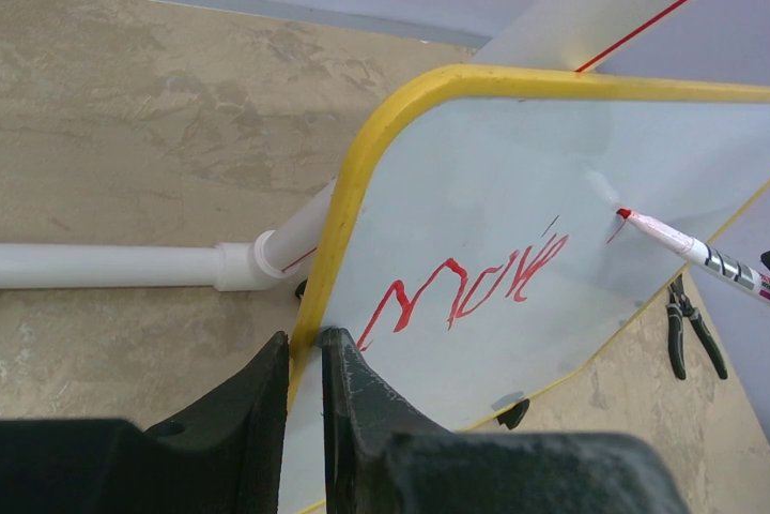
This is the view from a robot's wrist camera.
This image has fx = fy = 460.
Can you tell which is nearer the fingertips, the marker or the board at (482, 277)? The board, it's closer.
